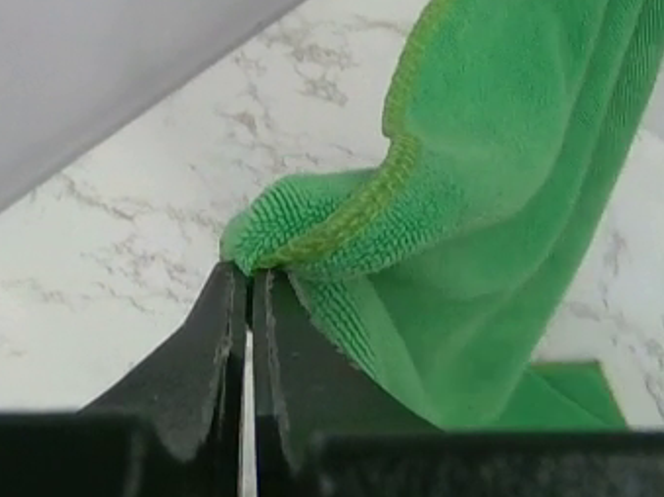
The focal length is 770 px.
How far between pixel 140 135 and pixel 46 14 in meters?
0.16

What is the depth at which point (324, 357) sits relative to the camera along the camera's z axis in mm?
95

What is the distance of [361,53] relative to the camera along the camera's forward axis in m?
0.76

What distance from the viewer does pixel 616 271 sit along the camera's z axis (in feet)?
2.05

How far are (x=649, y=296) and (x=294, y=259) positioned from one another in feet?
1.75

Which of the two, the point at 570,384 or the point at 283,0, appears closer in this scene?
the point at 570,384

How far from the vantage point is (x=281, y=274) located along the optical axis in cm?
13.0

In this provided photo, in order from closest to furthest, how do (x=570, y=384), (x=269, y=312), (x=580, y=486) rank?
(x=580, y=486), (x=269, y=312), (x=570, y=384)

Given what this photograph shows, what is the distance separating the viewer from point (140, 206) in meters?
0.70

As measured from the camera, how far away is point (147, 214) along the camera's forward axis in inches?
27.56

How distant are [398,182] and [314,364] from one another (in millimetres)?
57

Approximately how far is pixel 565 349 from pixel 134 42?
468mm

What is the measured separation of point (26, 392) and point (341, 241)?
56.4 cm

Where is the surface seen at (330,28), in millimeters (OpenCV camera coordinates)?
(-2, -228, 782)

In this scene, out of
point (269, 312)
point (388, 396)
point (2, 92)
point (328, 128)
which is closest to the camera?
point (388, 396)

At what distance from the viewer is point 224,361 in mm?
94

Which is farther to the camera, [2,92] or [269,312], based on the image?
[2,92]

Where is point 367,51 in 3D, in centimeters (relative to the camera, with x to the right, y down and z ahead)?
(3.5, -19.7, 76.1)

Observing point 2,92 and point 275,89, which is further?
point 275,89

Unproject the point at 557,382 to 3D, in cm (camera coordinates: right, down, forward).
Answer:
(16.0, 9.5, 57.7)

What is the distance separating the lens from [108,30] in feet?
2.24

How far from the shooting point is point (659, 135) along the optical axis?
678 mm

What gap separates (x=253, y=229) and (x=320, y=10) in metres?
0.70
